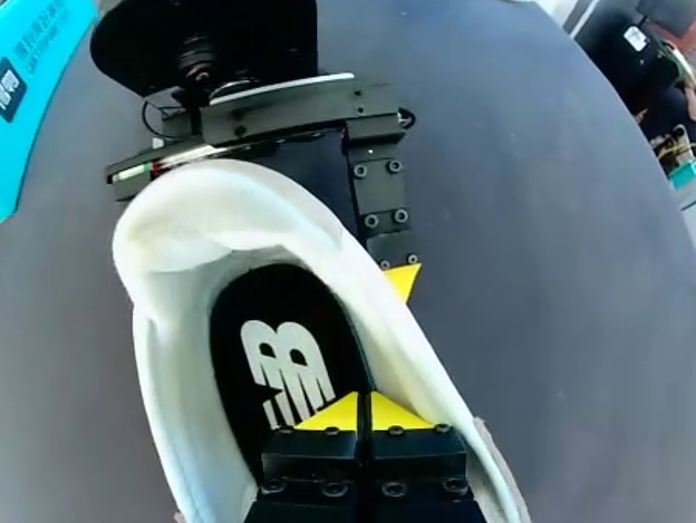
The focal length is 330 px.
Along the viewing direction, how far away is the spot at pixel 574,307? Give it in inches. 6.9 inches
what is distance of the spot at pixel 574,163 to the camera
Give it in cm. 21.1 centimeters
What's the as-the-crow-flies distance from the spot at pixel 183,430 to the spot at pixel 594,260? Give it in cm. 25.4 centimeters
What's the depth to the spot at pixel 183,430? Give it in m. 0.079 meters
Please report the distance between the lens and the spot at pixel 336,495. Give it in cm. 6.2 centimeters
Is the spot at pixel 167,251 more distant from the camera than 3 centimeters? yes
